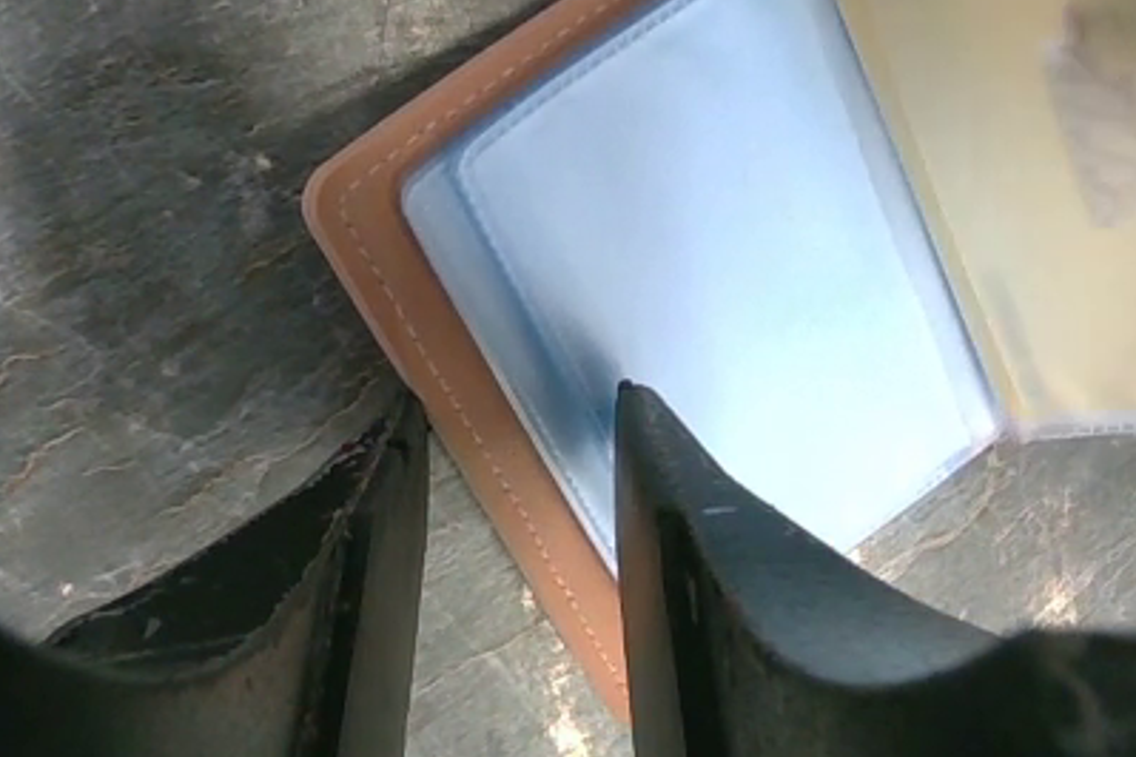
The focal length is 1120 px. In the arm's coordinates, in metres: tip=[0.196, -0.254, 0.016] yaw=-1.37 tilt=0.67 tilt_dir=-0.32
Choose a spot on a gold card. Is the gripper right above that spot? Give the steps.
Gold card: pixel (1069, 24)
Going straight down, the gripper lands at: (508, 414)
Offset right in the image ≈ 0.064 m
Offset up in the image ≈ 0.052 m
Image right, in the arm's axes = (cos(yaw), sin(yaw)) = (cos(-1.37), sin(-1.37)) = (0.199, -0.980)
Image up, in the arm's axes = (-sin(yaw), cos(yaw)) = (0.980, 0.199)
Move = offset right × image right + offset up × image up = 0.064 × (0.199, -0.980) + 0.052 × (0.980, 0.199) = (0.064, -0.052) m
Target = tip + move = (0.196, -0.254) + (0.064, -0.052) = (0.260, -0.306) m
Length of the move = √(0.064² + (-0.052)²) = 0.082 m
Lined up (within 0.02 m)? 0.082 ≥ 0.02, so no
